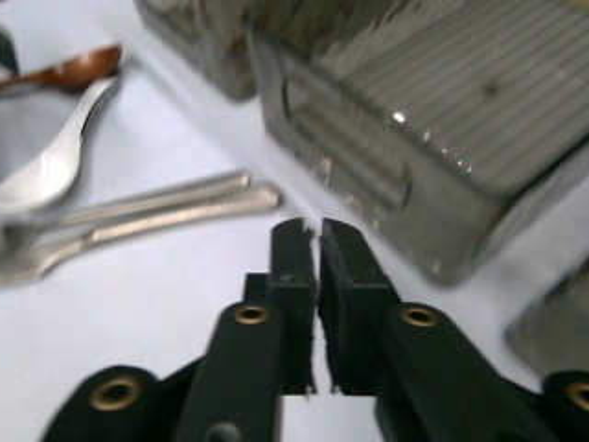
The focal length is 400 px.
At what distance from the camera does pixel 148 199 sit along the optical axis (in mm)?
230

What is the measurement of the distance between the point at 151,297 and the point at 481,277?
161mm

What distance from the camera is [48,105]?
0.29m

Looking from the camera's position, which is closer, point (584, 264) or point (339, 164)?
point (584, 264)

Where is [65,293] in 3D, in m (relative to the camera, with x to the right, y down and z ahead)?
(-0.122, 0.039, 0.206)

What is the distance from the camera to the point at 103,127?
27.4 cm

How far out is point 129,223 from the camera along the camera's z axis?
0.728 ft

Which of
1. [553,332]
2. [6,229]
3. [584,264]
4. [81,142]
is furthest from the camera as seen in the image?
[81,142]

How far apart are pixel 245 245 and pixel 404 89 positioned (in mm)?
151

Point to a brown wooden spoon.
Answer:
[21,78]

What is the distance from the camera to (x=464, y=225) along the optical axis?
0.484 feet

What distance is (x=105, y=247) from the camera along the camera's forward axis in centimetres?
21.9

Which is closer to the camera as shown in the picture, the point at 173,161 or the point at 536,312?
the point at 536,312

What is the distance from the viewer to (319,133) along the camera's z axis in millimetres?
200

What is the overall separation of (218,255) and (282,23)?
12.9cm

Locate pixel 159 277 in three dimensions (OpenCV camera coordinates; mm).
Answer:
(-71, 30, 207)

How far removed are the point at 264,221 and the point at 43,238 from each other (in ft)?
0.42

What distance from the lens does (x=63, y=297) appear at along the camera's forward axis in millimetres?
205
